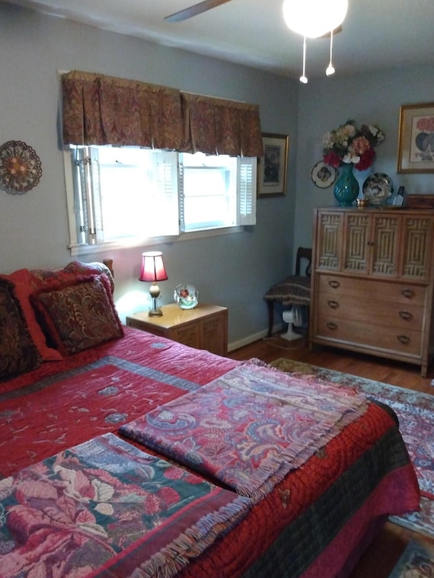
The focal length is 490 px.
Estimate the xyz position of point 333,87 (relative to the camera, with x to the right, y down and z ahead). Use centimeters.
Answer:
(107, -184, 452)

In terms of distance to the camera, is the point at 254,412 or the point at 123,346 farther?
the point at 123,346

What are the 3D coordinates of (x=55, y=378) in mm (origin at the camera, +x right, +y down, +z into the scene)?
(-754, 418, 2282)

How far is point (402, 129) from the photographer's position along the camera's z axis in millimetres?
4158

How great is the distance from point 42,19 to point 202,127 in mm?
1279

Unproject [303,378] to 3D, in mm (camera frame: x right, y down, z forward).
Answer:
(396, 409, 2226)

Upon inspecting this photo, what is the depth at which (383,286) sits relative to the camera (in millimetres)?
3917

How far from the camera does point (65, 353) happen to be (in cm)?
251

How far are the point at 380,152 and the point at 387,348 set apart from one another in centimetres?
172

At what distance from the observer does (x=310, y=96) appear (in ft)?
15.4

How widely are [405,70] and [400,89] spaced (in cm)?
15

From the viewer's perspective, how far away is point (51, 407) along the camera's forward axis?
1.97m

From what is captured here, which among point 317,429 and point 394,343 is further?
point 394,343

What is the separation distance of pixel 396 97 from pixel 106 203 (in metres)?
2.63

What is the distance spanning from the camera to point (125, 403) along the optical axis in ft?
6.58

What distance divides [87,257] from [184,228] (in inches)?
35.6

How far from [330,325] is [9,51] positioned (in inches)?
122

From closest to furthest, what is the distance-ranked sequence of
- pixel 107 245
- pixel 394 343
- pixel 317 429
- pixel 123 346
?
pixel 317 429 → pixel 123 346 → pixel 107 245 → pixel 394 343

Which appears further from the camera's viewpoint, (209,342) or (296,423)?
(209,342)

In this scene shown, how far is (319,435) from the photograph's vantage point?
1689 millimetres

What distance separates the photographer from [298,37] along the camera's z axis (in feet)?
10.7

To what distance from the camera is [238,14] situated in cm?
281

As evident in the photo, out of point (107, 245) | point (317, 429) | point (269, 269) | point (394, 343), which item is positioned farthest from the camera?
point (269, 269)
